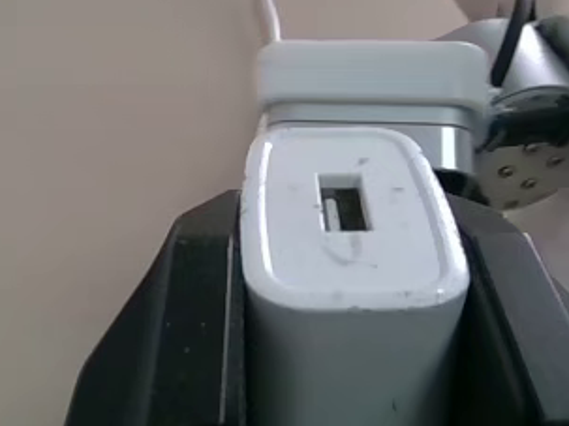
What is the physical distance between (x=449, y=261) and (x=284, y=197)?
0.062 feet

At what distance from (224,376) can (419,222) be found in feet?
0.09

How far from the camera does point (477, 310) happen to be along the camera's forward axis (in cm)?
7.2

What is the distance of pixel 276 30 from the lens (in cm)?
45.5

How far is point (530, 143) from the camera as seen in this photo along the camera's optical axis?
0.24 meters

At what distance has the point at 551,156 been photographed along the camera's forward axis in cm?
25.4

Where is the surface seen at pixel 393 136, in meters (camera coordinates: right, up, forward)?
(0.013, 0.010, 0.092)

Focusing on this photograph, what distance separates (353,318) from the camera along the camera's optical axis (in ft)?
0.23

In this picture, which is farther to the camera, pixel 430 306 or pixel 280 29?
pixel 280 29

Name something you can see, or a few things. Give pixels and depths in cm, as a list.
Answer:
- charger [344, 304]: 6.9 cm

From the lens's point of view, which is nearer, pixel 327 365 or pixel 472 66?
pixel 327 365

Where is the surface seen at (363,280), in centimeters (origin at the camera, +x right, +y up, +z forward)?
(0.7, -0.6, 7.1)

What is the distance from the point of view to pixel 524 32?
0.842 ft

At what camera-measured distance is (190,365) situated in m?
0.07

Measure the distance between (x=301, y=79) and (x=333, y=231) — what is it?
0.05 metres

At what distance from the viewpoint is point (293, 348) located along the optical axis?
7.1 centimetres

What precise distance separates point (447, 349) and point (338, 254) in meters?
0.01
